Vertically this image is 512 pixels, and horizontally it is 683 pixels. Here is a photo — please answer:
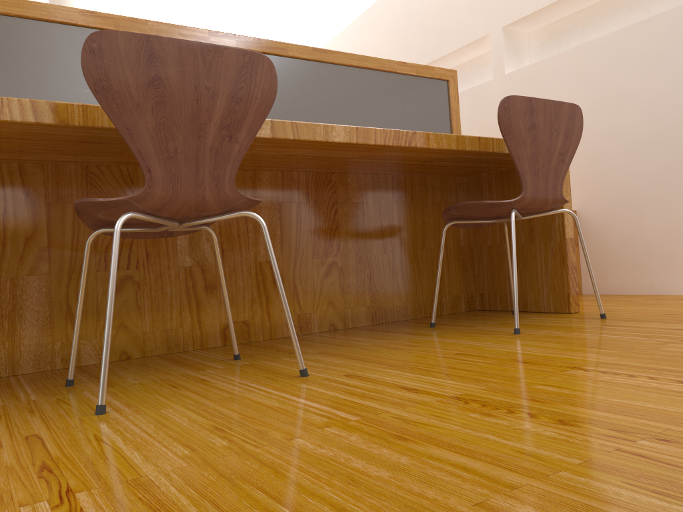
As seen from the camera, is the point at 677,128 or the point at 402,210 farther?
the point at 677,128

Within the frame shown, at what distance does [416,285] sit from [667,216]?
46.4 inches

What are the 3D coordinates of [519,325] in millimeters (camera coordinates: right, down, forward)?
(560, 219, 1855)

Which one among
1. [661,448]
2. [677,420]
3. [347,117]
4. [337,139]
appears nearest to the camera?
[661,448]

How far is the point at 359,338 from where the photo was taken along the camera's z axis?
71.6 inches

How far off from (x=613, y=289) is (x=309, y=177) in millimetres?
1621

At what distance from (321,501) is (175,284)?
4.27 ft

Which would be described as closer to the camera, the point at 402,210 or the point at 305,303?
the point at 305,303

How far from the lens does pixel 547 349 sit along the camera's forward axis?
1.38 m

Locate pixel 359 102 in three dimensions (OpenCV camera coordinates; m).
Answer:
(0.07, -0.58, 2.24)

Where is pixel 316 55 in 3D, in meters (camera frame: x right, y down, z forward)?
(-0.09, -0.72, 2.14)

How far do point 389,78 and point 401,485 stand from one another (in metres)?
1.96

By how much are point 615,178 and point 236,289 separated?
1873mm

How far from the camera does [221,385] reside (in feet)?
4.00

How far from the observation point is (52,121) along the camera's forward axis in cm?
121

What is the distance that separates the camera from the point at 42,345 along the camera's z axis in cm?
158

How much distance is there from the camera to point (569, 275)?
6.85ft

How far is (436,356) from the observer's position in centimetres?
139

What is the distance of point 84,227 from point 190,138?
666 millimetres

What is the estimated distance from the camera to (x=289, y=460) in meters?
0.71

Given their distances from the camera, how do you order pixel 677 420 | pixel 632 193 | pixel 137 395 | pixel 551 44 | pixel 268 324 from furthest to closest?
1. pixel 551 44
2. pixel 632 193
3. pixel 268 324
4. pixel 137 395
5. pixel 677 420

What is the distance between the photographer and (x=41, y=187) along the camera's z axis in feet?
5.25
